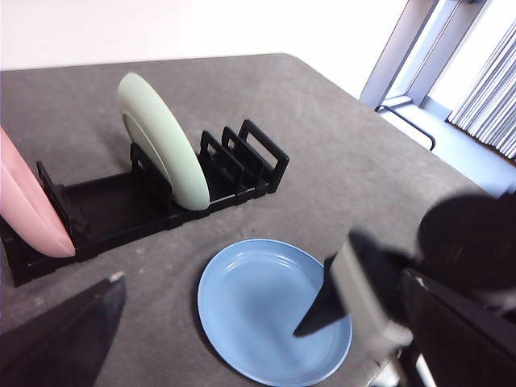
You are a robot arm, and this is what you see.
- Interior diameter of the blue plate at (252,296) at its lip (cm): 18.9
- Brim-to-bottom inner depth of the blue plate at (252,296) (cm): 1.8
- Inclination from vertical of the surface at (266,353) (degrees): 85
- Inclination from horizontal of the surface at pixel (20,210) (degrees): 82
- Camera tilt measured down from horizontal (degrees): 40
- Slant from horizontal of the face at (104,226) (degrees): 3
